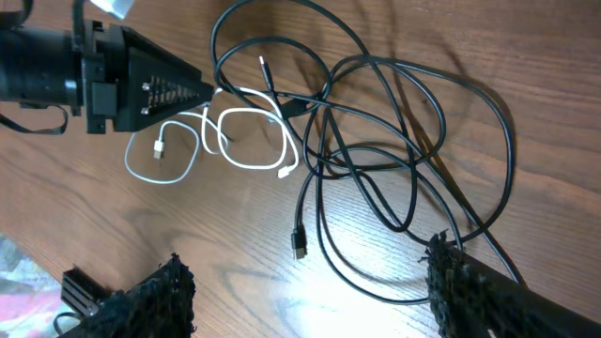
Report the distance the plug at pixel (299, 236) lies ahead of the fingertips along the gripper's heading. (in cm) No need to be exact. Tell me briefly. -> Close to 22cm.
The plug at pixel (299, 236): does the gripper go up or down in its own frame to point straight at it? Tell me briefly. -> The gripper should go down.
